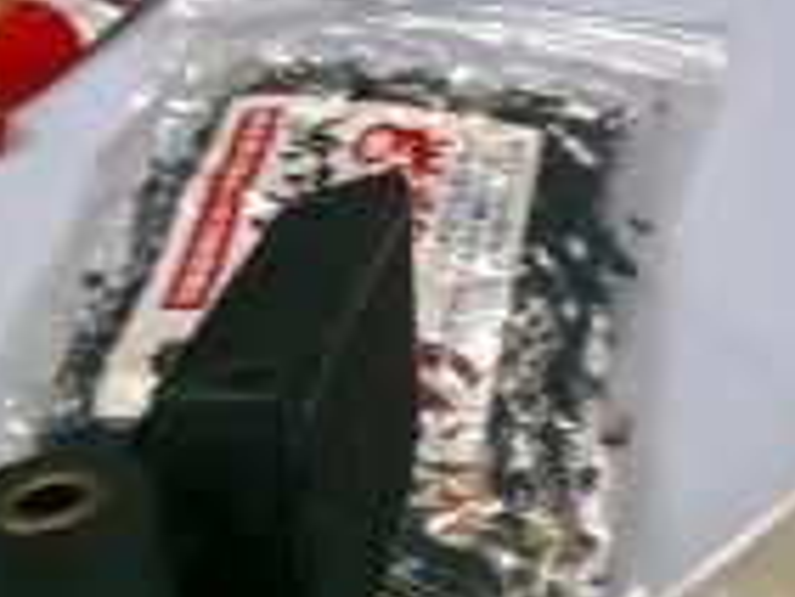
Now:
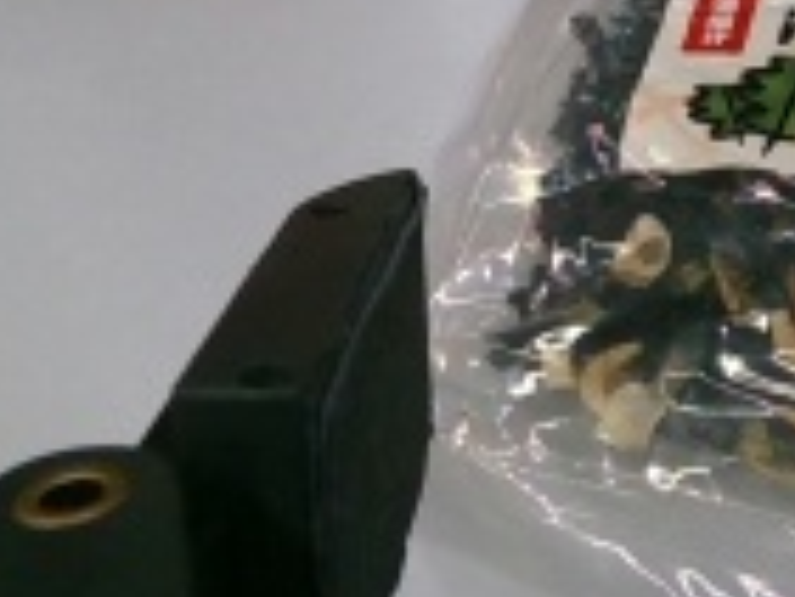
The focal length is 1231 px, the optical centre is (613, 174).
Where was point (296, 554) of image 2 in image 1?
on the gripper
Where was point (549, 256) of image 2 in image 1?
hidden
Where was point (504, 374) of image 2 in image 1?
out of view
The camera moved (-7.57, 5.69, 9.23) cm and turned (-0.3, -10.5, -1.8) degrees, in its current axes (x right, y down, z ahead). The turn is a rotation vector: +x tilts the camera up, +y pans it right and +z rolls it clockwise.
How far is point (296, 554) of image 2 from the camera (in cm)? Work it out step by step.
Same point in image 1: it moves with the camera, so can't triangulate
Depth ≈ 6.9 cm
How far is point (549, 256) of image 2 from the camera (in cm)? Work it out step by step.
Same point in image 1: hidden, so can't triangulate
Depth ≈ 23.2 cm
